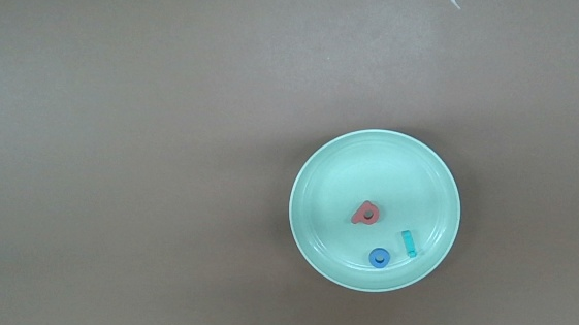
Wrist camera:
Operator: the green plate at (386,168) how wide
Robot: About 19.9 cm.
